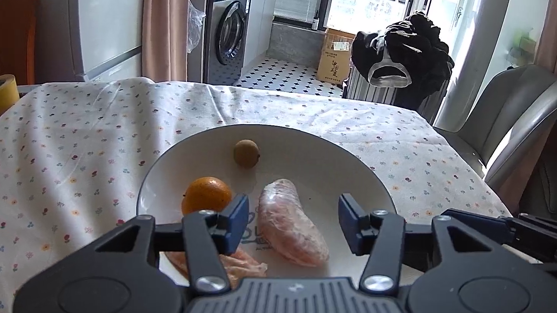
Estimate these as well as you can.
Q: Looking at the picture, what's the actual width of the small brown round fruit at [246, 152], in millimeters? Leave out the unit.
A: 26
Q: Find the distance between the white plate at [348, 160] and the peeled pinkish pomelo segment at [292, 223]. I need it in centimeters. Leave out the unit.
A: 9.6
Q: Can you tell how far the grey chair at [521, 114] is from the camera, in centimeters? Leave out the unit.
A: 81.4
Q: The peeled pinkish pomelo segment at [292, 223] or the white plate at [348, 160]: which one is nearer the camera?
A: peeled pinkish pomelo segment
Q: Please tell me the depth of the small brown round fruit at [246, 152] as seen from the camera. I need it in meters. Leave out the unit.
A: 0.273
